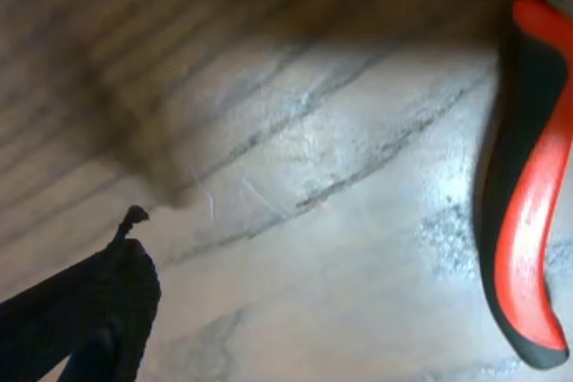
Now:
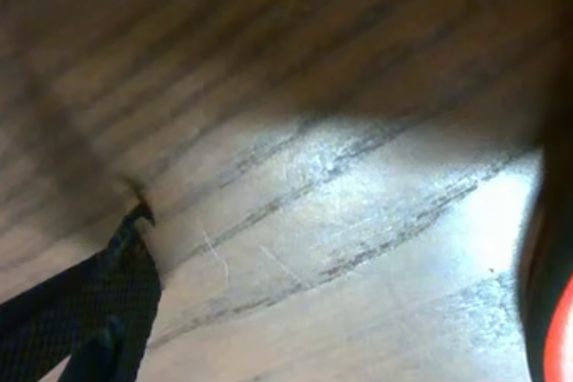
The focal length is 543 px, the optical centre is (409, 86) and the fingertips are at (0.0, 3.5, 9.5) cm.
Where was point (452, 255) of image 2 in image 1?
[413, 185]
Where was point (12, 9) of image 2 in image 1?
out of view
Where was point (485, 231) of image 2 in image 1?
[442, 161]
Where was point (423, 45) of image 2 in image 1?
out of view
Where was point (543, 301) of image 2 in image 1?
[491, 228]
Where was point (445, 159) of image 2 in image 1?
[405, 94]
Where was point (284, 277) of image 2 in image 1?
[263, 210]
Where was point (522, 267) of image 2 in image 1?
[475, 197]
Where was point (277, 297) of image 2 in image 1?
[258, 230]
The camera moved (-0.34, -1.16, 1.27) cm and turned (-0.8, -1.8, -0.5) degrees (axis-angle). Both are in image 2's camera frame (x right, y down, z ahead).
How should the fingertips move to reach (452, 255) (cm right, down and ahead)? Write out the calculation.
Match in image 1: (413, 185)
Lens distortion: small
Without the rotation = (413, 185) rotated by (0.8, 1.8, 0.5) degrees = (429, 177)
Shift in y = 177 - 255 = -78 px
Pixels from centre = 177 - 86 = 91 px
Depth = (focal length × move down - pixels from centre × move ahead) / shift = (543 × (-1.16) - 91 × 1.27) / (-78) = (-629.88 - 115.57) / (-78) = -745.45 / (-78) = 9.6 cm
Right of the camera = (x - centre x) × depth / focal length = (452 - 409) × 9.6 / 543 = 0.8 cm
Down from the camera = (y - centre y) × depth / focal length = (255 - 86) × 9.6 / 543 = 3.0 cm
Offset = (right, down, depth) - fingertips = (0.8, 3.0, 9.6) - (0.0, 3.5, 9.5) = (0.8, -0.5, 0.1) cm
Between the fingers? yes
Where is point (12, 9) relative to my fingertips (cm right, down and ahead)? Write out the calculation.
Match in image 1: out of view, so can't triangulate
Depth ≈ 7.6 cm
Right of the camera = (x - centre x) × depth / focal length = (12 - 409) × 7.6 / 543 = -5.6 cm
Down from the camera = (y - centre y) × depth / focal length = (9 - 86) × 7.6 / 543 = -1.1 cm
Offset = (right, down, depth) - fingertips = (-5.6, -1.1, 7.6) - (0.0, 3.5, 9.5) = (-5.6, -4.6, -1.9) cm
Between the fingers? no
